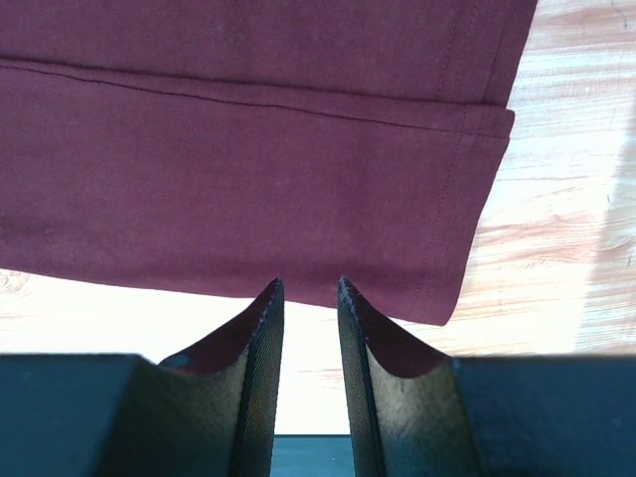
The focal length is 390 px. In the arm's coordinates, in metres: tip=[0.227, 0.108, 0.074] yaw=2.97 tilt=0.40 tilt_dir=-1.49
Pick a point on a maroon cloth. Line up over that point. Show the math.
Maroon cloth: at (215, 148)
Going straight down, the gripper lands at: (323, 222)
Gap right in the image ~ -0.053 m
Gap up in the image ~ 0.038 m
Image right, in the arm's axes = (cos(yaw), sin(yaw)) = (cos(2.97), sin(2.97)) = (-0.985, 0.171)
Image up, in the arm's axes = (-sin(yaw), cos(yaw)) = (-0.171, -0.985)
Move = gap right * image right + gap up * image up = -0.053 * (-0.985, 0.171) + 0.038 * (-0.171, -0.985) = (0.046, -0.046) m
New position = tip + move = (0.227, 0.108) + (0.046, -0.046) = (0.273, 0.062) m
Length of the move = sqrt(0.046**2 + (-0.046)**2) = 0.065 m
Lined up to begin with (within 0.02 m)? 0.065 >= 0.02, so no
